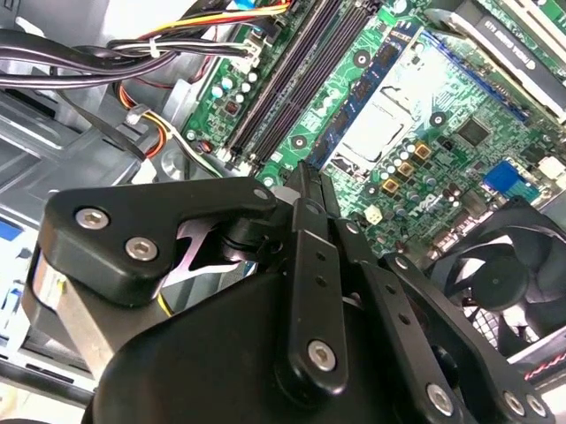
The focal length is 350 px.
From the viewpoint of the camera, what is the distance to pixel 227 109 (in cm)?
25.9

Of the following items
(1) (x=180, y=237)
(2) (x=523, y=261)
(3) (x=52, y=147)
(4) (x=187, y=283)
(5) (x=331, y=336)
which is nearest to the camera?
(5) (x=331, y=336)

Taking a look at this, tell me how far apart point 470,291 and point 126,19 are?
12.28 inches

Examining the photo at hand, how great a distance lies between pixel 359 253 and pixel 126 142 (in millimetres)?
165

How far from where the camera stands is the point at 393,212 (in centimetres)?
31.0

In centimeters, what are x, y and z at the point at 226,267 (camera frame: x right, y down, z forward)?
(-1.8, 1.9, 11.4)

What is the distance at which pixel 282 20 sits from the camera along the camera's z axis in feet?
0.75

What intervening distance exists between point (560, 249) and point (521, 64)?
0.356ft

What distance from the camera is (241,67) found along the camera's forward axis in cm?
22.7

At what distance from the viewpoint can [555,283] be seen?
0.20 meters

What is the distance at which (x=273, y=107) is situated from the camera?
10.17 inches

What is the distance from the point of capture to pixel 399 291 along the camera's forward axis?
0.320 ft

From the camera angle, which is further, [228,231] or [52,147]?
[52,147]

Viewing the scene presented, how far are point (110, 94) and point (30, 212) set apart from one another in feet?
0.40

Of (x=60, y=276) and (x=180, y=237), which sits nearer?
(x=60, y=276)

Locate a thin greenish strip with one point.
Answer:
(363, 92)

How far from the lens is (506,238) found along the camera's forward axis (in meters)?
0.24

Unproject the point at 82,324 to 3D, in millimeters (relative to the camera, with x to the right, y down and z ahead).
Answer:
(-41, 24, 71)
